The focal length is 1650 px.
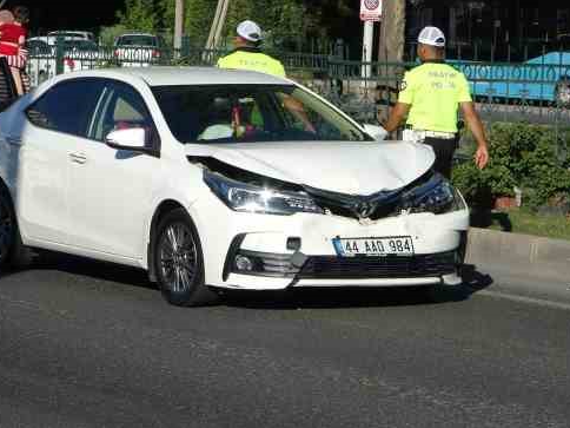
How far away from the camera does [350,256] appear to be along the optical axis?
373 inches

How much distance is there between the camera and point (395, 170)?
9862mm

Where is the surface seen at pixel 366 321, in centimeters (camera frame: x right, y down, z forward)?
(47, 62, 956)

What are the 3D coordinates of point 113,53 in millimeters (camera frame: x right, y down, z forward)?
(-2392, -2236, 23113)

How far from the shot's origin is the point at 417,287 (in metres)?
10.8

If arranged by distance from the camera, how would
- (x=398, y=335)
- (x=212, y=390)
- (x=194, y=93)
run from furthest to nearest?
(x=194, y=93) → (x=398, y=335) → (x=212, y=390)

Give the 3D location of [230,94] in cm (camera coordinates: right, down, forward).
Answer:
(-36, -77, 1076)

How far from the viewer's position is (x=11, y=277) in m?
11.4

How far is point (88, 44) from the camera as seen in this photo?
23.5 metres

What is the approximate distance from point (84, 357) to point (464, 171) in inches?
272

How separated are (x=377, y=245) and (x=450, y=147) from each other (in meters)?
2.92

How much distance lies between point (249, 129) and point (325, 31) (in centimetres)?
4564

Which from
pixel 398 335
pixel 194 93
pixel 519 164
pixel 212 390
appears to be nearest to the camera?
pixel 212 390

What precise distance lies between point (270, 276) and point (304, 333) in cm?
51

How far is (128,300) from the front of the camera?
10344 millimetres

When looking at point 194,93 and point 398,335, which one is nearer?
point 398,335

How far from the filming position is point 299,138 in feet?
34.7

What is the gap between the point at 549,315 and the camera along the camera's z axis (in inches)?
394

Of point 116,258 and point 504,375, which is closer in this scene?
point 504,375

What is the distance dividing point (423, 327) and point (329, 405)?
2.28 meters

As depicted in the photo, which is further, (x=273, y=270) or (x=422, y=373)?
(x=273, y=270)

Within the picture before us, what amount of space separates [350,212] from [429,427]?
2.85 m

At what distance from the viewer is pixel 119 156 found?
10462 millimetres
